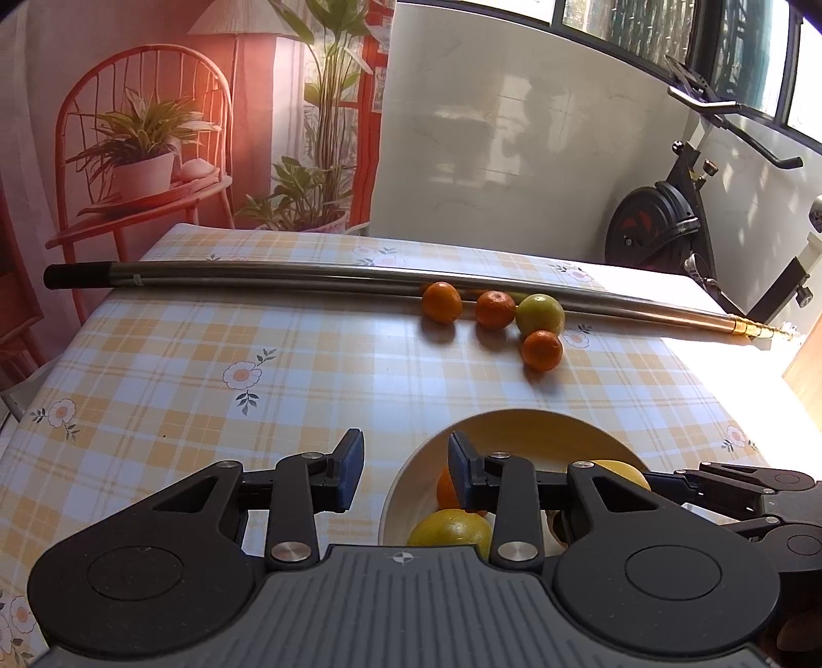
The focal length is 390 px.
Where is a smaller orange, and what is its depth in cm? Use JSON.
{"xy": [540, 346], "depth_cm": 31.9}
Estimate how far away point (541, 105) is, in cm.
115.8
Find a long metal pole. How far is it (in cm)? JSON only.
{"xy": [92, 274], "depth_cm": 33.4}
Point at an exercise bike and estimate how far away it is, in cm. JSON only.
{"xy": [657, 230], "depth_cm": 107.8}
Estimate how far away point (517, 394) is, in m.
0.307
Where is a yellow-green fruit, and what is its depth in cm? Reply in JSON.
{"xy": [538, 312], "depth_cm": 34.1}
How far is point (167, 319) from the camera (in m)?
0.321
